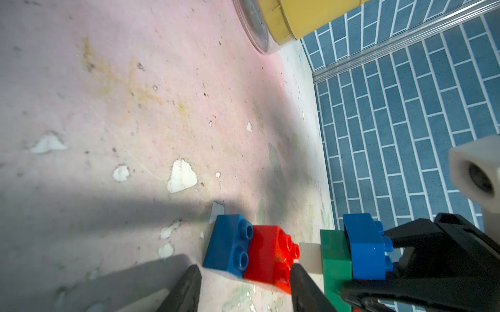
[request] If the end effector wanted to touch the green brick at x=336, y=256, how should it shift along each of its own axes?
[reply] 0.067 m right / 0.025 m down / 0.025 m forward
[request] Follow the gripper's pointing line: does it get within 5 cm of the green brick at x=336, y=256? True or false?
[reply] false
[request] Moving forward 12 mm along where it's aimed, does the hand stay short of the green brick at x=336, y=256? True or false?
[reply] true
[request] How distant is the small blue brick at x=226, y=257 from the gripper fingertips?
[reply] 0.011 m
